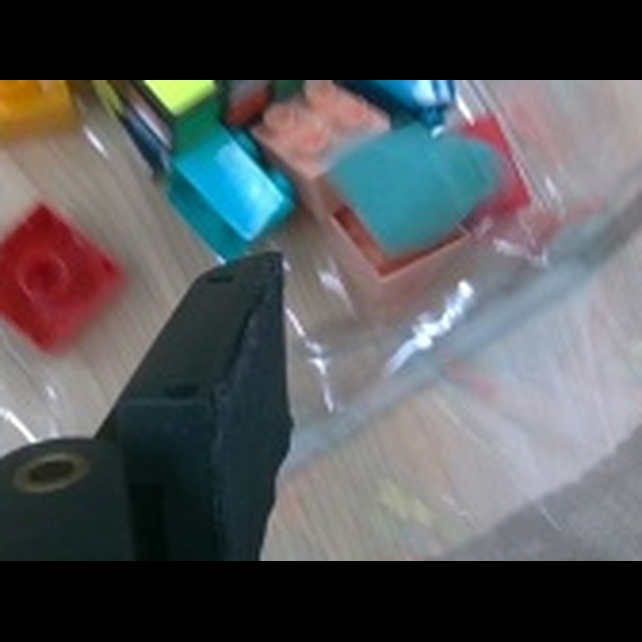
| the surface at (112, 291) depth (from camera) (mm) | 263 |
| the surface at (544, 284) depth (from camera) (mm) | 278 |
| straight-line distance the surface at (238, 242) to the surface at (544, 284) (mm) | 105 |
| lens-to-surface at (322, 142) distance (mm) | 245 |
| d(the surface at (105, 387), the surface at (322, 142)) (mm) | 98 |
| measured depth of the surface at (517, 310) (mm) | 277 |
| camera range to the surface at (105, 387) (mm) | 260 |
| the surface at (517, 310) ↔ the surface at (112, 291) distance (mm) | 131 |
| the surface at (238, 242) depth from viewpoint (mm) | 250 |
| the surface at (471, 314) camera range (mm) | 275 |
